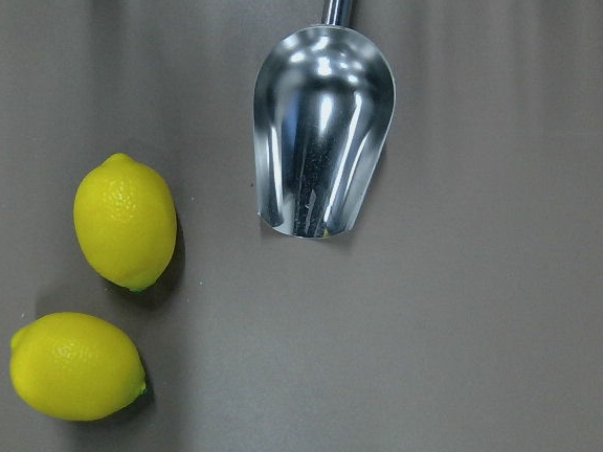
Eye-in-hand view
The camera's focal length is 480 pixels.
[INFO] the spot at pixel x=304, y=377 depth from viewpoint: 376 mm.
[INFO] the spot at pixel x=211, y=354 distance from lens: 372 mm.
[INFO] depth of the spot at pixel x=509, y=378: 385 mm.
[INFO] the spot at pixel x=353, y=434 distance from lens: 379 mm.
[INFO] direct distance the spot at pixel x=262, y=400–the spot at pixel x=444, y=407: 142 mm.
